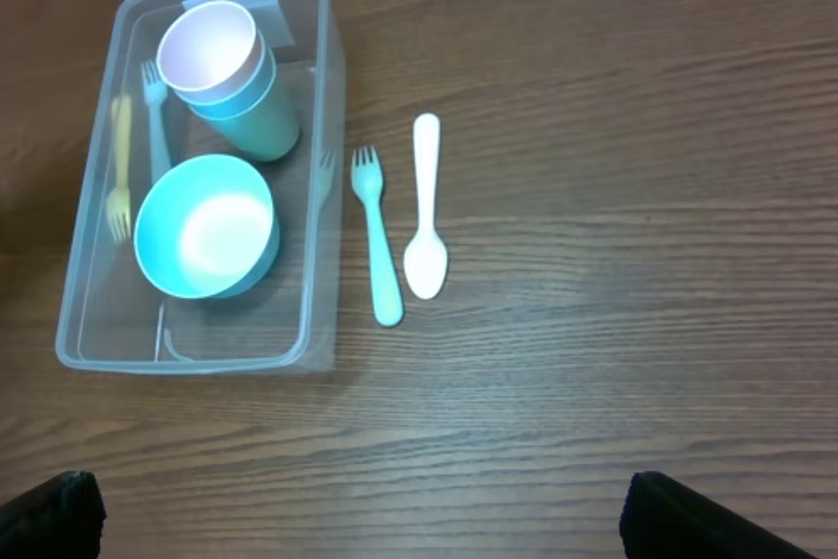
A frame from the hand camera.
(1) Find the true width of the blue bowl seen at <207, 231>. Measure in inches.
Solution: 4.4in
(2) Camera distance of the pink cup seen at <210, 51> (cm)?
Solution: 39.2cm
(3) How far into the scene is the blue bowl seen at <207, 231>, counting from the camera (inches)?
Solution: 18.4in
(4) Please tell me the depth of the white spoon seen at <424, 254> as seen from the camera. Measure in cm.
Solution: 42.5cm
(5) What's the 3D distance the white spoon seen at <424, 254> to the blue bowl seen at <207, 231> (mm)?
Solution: 185mm
